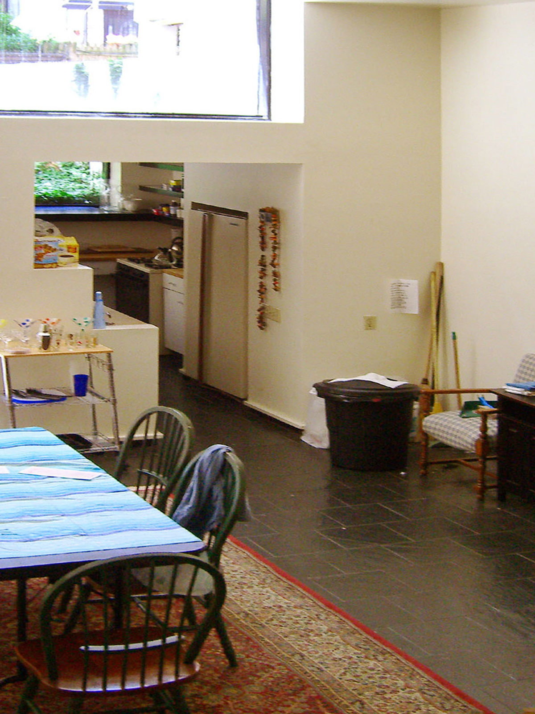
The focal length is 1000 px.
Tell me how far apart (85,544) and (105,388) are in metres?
4.29

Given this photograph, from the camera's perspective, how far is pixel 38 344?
6.91 metres

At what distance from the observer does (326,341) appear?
7891 mm

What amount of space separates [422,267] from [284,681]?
4.79 m

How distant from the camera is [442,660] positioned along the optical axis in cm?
411

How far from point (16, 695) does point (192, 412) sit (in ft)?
16.7

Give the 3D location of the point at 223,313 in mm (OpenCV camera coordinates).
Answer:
(-413, -408, 9297)

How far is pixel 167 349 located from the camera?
11352mm

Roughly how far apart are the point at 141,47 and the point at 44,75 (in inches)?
30.0

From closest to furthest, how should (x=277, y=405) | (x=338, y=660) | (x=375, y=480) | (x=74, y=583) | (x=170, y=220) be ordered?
1. (x=74, y=583)
2. (x=338, y=660)
3. (x=375, y=480)
4. (x=277, y=405)
5. (x=170, y=220)

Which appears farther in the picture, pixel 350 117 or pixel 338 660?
pixel 350 117

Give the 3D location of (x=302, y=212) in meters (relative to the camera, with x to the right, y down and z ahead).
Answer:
(0.27, -1.12, 7.72)

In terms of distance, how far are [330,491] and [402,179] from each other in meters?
2.76

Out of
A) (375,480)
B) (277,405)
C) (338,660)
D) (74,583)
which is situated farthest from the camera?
(277,405)

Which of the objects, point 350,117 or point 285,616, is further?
point 350,117

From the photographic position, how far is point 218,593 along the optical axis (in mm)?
3066

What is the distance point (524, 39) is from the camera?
695 cm

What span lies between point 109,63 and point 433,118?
8.42 feet

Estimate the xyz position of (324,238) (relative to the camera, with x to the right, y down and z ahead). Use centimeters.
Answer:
(45, -92, 777)

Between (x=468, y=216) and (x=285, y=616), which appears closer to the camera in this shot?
(x=285, y=616)

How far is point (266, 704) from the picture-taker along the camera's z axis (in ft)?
12.1

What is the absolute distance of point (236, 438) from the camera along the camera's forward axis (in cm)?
783

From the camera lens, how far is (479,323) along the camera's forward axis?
7613 mm
